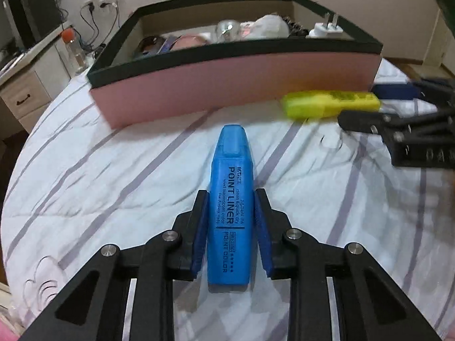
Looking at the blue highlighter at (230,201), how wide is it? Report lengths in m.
about 0.023m
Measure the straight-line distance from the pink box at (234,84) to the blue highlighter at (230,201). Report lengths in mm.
about 97mm
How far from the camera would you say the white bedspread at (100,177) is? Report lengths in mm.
about 133mm
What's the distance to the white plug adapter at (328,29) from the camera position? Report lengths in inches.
about 6.3in
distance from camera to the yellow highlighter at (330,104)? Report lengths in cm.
about 15.4cm
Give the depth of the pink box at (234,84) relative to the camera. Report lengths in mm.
about 162mm
